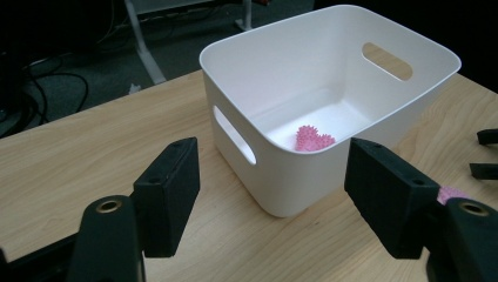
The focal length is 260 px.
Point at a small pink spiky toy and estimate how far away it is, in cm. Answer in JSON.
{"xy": [311, 142], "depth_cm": 34.4}
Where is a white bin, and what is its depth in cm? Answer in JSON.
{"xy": [293, 78], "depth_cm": 40.5}
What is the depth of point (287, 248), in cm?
29.1
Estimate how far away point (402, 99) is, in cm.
35.5
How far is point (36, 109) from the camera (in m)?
1.310
